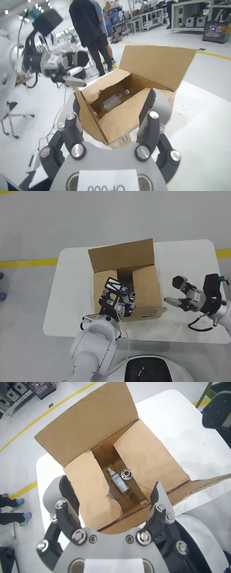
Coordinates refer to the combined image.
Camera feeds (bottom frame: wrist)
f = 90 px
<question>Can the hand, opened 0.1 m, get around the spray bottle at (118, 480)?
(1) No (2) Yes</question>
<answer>(2)</answer>
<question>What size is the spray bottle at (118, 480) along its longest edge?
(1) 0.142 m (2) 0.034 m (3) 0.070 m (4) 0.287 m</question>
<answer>(1)</answer>
